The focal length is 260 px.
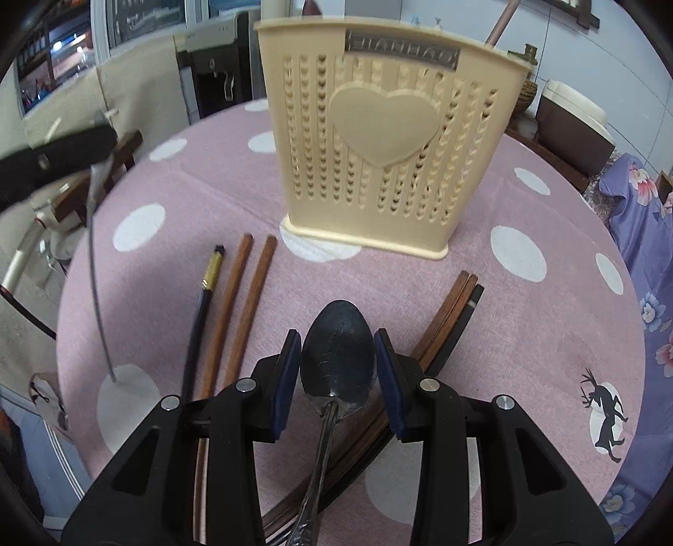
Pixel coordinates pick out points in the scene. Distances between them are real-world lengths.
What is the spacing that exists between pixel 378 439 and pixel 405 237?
13.6 centimetres

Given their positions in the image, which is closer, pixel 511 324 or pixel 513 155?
pixel 511 324

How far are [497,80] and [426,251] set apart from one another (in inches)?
5.28

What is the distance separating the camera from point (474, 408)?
67 mm

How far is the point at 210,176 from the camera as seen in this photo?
0.256m

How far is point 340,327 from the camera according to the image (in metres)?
0.110

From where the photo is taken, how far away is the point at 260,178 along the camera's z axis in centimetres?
24.9

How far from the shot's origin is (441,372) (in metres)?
0.139

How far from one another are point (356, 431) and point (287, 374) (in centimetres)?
6.0

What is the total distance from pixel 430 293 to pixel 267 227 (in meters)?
0.136

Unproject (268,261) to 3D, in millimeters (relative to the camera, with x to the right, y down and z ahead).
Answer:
(-50, -7, 182)

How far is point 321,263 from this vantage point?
18.5cm

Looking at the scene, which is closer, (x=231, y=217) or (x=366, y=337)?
(x=366, y=337)

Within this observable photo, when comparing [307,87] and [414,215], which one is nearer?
[307,87]

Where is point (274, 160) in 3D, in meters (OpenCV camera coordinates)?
(-0.073, -0.128, 0.274)

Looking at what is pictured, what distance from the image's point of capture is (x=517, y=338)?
0.494ft

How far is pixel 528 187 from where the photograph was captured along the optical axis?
0.282 m
